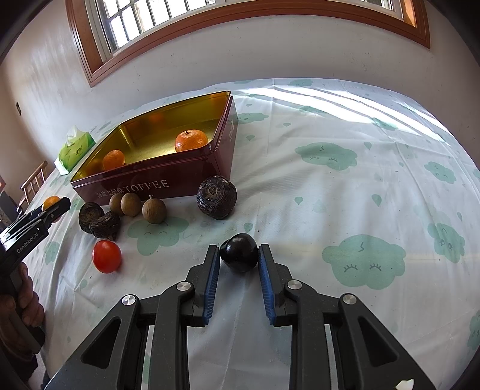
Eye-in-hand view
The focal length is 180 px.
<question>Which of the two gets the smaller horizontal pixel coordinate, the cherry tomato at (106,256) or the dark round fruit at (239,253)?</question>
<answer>The cherry tomato</answer>
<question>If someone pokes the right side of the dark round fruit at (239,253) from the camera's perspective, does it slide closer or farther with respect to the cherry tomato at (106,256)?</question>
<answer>Closer</answer>
